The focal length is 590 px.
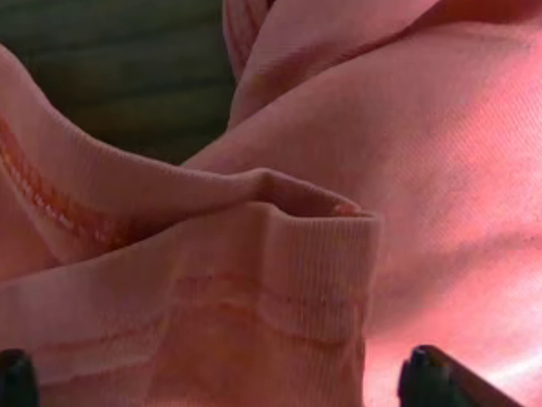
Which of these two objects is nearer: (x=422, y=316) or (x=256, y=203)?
(x=256, y=203)

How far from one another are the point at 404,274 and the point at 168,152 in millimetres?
56

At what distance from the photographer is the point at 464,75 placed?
11.1cm

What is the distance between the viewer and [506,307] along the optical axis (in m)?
0.122

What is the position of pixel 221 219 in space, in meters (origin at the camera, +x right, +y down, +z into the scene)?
(-0.008, 0.003, 0.096)

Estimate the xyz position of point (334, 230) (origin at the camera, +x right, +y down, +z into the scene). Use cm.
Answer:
(1.0, 0.4, 9.3)

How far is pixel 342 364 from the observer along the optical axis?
97 millimetres

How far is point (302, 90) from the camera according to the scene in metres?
0.108

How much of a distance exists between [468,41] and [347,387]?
0.066 metres

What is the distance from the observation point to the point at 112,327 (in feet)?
0.317

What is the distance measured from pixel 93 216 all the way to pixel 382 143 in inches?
2.07

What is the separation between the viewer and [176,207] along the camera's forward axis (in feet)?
0.318

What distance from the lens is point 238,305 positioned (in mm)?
99

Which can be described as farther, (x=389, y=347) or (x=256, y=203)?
(x=389, y=347)

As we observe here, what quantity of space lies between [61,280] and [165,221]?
0.063 feet

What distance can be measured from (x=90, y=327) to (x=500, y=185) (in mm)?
79

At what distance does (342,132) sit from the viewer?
106mm

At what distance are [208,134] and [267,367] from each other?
5.4cm

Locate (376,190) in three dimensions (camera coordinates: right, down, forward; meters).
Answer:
(0.019, -0.002, 0.109)

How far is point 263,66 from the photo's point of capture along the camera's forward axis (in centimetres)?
11.2
